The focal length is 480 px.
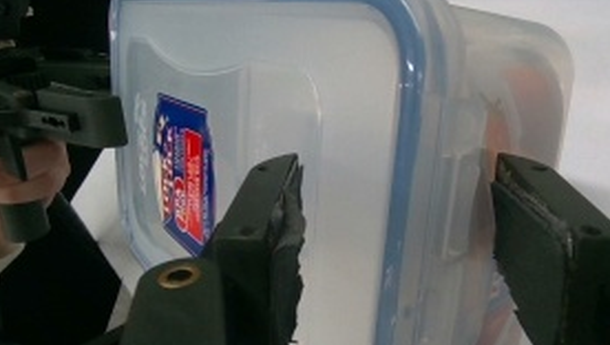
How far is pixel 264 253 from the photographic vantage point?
0.234ft

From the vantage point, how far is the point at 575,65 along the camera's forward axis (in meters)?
0.185

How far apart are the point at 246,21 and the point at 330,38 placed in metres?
0.044

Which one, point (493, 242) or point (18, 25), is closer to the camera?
point (493, 242)

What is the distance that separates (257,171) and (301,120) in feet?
0.071

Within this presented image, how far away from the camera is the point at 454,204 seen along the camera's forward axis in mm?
88

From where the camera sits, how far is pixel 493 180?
9.6 cm

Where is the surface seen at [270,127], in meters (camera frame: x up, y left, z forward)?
(0.012, 0.009, 0.128)

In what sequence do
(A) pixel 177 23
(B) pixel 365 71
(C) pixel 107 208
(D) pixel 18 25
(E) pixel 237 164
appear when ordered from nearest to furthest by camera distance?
(B) pixel 365 71 → (E) pixel 237 164 → (A) pixel 177 23 → (D) pixel 18 25 → (C) pixel 107 208

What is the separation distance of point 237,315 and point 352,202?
3.2 centimetres

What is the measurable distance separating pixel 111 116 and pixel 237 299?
0.168 m

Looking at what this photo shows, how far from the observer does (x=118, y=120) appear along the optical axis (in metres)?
0.221

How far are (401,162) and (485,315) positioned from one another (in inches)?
1.91

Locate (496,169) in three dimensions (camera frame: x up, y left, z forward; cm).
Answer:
(0.1, -4.0, 9.6)

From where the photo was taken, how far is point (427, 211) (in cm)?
8.4

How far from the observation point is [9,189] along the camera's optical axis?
292 mm

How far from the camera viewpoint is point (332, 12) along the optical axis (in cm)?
9.3

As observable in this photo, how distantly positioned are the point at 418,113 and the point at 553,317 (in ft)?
0.128

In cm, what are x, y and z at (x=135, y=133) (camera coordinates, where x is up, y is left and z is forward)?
(1.8, 7.7, 22.9)

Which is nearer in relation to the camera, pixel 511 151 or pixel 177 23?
pixel 511 151

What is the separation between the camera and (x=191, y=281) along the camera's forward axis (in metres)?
0.069

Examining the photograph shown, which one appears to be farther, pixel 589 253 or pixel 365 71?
pixel 365 71

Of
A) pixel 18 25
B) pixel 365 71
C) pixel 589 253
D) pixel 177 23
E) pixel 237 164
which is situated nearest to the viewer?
pixel 589 253
